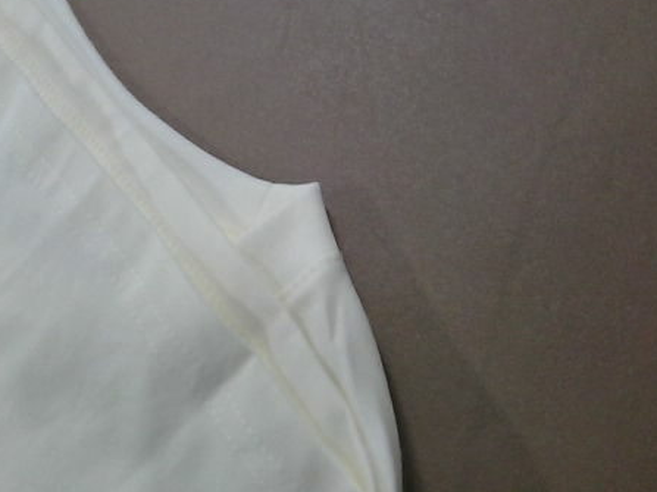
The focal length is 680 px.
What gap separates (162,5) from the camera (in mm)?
227

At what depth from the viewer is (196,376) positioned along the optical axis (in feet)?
0.601

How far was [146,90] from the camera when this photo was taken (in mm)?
218

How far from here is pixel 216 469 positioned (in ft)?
0.574

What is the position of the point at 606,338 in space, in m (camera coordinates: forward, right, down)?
(0.167, 0.068, 0.022)

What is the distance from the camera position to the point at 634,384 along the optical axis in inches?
6.40

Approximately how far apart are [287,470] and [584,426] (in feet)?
0.237

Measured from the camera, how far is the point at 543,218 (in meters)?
0.179

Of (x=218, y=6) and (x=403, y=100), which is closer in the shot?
(x=403, y=100)

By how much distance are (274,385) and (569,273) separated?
0.264 feet

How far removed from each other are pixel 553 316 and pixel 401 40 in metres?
0.092

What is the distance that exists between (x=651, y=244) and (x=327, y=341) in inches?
3.37

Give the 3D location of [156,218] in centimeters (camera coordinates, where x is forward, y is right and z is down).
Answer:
(20.0, -5.1, -0.8)

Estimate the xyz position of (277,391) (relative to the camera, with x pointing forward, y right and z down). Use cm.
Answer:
(17.6, -1.3, 3.7)

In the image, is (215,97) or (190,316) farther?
(215,97)

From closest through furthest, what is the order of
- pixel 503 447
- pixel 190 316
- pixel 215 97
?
pixel 503 447
pixel 190 316
pixel 215 97

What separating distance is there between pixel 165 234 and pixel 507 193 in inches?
3.83

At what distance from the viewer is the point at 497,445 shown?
165 mm

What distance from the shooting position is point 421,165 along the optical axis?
0.190 meters

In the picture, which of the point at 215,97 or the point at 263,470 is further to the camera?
the point at 215,97

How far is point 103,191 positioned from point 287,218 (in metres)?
0.060

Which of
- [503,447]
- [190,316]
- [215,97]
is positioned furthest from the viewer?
[215,97]

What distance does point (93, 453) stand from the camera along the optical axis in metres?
0.183
